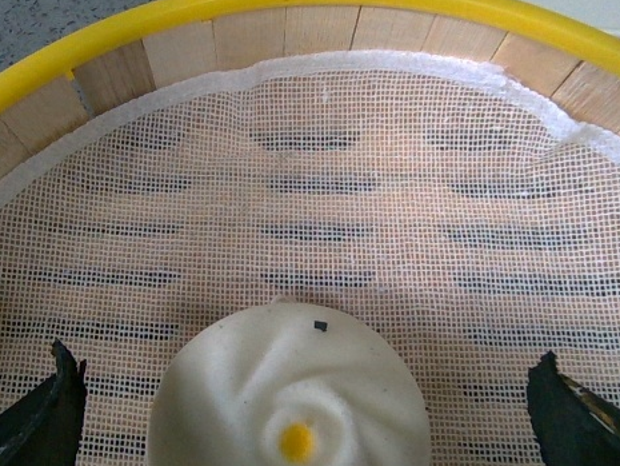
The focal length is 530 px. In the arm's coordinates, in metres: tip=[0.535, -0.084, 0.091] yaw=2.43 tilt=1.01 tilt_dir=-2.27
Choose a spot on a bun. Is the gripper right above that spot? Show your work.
Bun: at (288, 457)
Where the gripper would land: (300, 384)
Offset right in the image: about -0.002 m
Offset up in the image: about -0.014 m
Image right, in the arm's axes = (cos(yaw), sin(yaw)) = (cos(2.43), sin(2.43)) = (-0.757, 0.653)
Image up, in the arm's axes = (-sin(yaw), cos(yaw)) = (-0.653, -0.757)
Move = offset right * image right + offset up * image up = -0.002 * (-0.757, 0.653) + (-0.014) * (-0.653, -0.757) = (0.011, 0.009) m
Goal = tip + move = (0.535, -0.084) + (0.011, 0.009) = (0.546, -0.075) m
Length of the move = sqrt(0.011^2 + 0.009^2) = 0.014 m
Lined up (within 0.02 m)? 0.014 < 0.02, so yes
